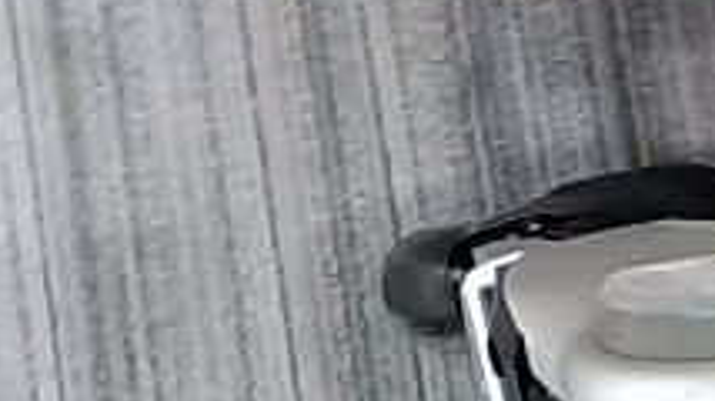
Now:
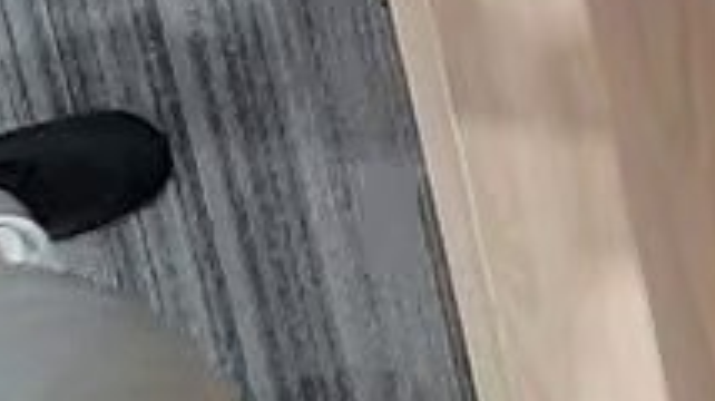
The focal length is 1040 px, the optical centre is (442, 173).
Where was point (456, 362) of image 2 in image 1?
out of view
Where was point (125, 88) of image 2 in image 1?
[709, 141]
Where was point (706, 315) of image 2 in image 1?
out of view
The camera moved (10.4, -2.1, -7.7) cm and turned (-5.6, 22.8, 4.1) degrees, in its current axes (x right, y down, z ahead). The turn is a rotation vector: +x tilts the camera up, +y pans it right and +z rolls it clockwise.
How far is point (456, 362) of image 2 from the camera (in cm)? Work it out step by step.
In image 1: out of view, so can't triangulate
Depth by eye ≈ 69.3 cm
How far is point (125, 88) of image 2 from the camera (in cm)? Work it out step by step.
In image 1: (709, 141)
Lens distortion: small
Corrected for the turn = (709, 141) rotated by (5.6, -22.8, -4.1) degrees = (282, 35)
Parallax in x = 282 − 125 = 157 px
Pixels from centre = 282 − 442 = -160 px
Depth = (focal length × move right − pixels from centre × move ahead) ÷ parallax = (1040 × 10.4 − (-160) × (-7.7)) ÷ 157 = (10816 − 1232) ÷ 157 = 9584 ÷ 157 = 61.0 cm
